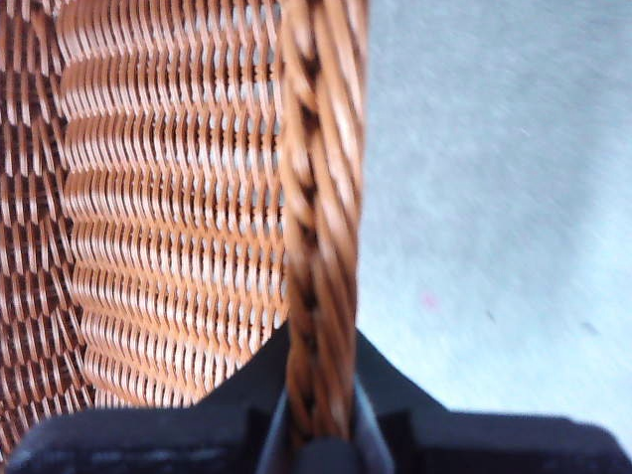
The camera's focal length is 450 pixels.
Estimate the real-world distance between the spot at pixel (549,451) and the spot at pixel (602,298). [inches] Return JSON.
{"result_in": 9.6}
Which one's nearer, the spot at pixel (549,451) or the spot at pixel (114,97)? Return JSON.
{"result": "spot at pixel (549,451)"}
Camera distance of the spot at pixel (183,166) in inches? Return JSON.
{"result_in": 7.7}
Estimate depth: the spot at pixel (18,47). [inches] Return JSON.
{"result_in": 8.7}
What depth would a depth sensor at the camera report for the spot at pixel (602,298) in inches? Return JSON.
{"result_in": 10.1}
